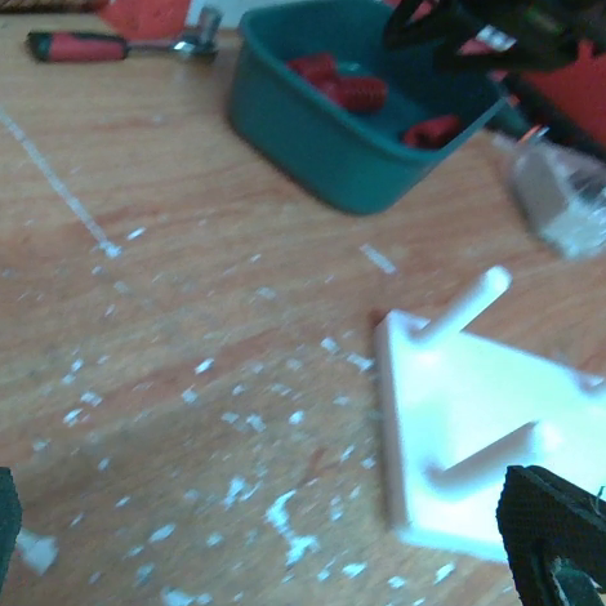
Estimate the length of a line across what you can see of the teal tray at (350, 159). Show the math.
Actual size ~ 15.2 cm
Edges: (241, 22), (438, 161)
Size in pixels = sqrt((438 - 241)**2 + (161 - 22)**2) = 241 px
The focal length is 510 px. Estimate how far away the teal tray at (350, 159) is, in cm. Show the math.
Depth = focal length * actual size / size in pixels = 510 * 15.2 / 241 = 32.2 cm
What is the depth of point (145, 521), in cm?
18.6
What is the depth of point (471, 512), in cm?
22.0
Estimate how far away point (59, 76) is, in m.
0.326
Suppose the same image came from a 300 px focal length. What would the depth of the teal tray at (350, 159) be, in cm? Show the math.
Depth = focal length * actual size / size in pixels = 300 * 15.2 / 241 = 18.9 cm
